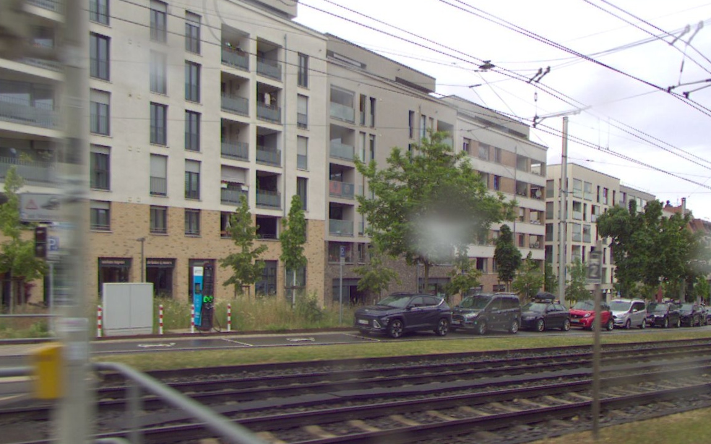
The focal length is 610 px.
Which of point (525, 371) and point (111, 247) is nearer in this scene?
point (525, 371)

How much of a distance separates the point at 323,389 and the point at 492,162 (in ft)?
199

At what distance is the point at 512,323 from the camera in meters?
27.5

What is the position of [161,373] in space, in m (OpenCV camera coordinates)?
(-3.34, 2.51, 10.21)

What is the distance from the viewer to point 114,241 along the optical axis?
33560mm

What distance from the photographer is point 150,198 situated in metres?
35.3

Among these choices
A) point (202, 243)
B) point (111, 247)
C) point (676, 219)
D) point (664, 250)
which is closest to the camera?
point (111, 247)

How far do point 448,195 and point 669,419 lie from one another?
834 inches

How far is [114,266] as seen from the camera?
35532 millimetres

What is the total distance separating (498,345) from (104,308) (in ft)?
38.3

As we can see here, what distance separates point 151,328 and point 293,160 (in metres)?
26.4

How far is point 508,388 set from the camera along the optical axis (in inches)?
373

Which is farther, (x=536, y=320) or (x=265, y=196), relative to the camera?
(x=265, y=196)

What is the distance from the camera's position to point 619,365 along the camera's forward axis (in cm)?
1297

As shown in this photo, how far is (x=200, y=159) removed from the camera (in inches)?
1505

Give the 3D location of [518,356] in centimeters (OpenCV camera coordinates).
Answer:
(397, 317, 1480)

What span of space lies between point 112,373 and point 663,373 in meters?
12.3

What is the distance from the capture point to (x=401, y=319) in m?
22.4

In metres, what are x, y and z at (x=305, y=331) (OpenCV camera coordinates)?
(-1.84, 3.83, 21.89)

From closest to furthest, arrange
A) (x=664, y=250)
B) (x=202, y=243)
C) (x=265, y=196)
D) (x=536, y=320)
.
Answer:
(x=536, y=320) < (x=202, y=243) < (x=265, y=196) < (x=664, y=250)

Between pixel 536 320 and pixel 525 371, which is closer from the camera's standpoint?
pixel 525 371

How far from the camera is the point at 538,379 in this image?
1092cm

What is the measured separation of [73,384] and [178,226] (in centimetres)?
2847
